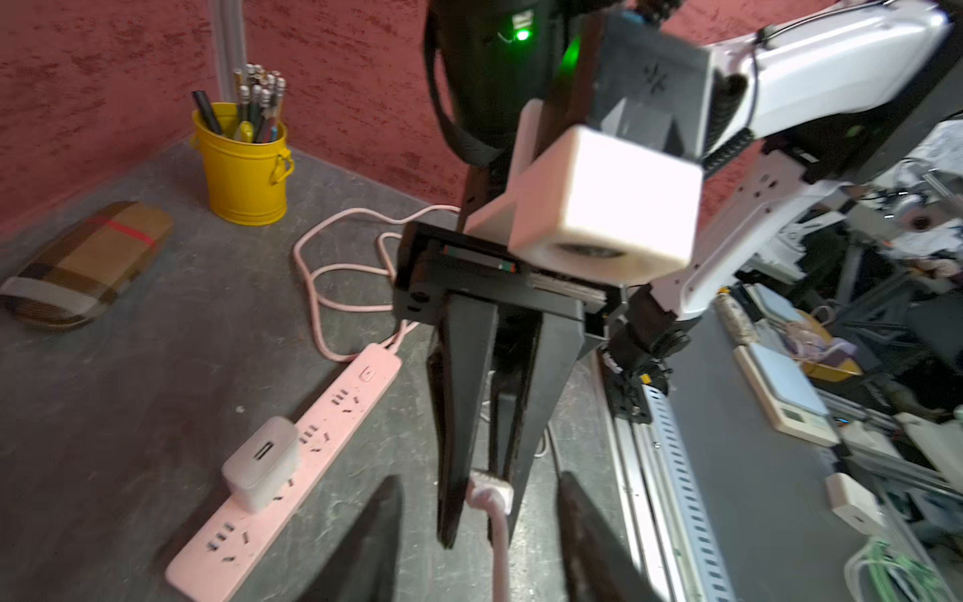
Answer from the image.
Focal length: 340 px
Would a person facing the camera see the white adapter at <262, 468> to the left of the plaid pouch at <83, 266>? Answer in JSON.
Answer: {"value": "yes"}
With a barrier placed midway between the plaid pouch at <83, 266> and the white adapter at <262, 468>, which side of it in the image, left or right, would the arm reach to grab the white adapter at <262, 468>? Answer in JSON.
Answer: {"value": "right"}
